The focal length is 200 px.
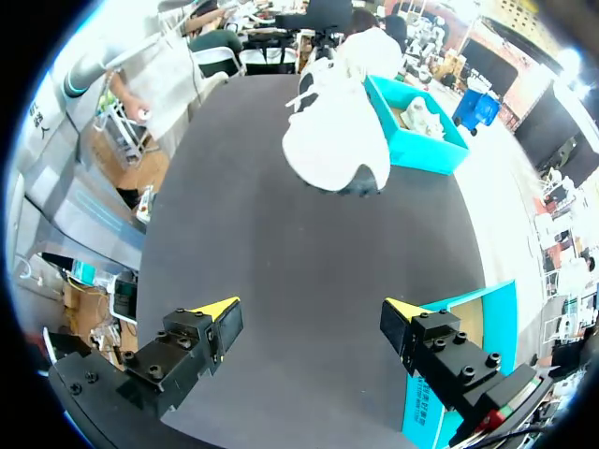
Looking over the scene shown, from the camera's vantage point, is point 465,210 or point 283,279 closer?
point 283,279

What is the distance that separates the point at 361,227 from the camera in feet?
1.479

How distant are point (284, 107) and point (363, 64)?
0.719 metres

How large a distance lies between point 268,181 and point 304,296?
28.7cm

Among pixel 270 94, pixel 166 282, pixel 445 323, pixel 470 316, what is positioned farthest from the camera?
pixel 270 94

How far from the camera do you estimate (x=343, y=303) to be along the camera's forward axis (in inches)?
15.04

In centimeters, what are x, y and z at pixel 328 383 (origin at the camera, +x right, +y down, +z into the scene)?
(3.3, 31.2, 31.3)

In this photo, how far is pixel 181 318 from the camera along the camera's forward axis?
0.063 m

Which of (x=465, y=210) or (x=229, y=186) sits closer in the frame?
(x=229, y=186)

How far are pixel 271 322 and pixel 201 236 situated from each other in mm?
248

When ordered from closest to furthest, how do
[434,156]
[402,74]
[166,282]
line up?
[166,282]
[434,156]
[402,74]

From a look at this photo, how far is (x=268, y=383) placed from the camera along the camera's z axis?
300 millimetres

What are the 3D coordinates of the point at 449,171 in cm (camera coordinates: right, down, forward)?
(48.1, -20.5, 54.9)

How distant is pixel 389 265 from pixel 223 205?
416 millimetres

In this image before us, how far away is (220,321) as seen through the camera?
3.06 inches

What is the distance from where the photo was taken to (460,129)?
2.086 meters

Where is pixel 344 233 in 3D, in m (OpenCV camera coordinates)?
(0.072, 0.008, 0.441)

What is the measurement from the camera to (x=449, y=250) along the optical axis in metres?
0.455

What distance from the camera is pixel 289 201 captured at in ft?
1.504

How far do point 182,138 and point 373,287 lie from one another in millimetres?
735

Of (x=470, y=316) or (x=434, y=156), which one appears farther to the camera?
(x=434, y=156)

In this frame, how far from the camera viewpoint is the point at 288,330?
351 mm

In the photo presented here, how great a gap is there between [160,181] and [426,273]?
6.170 ft
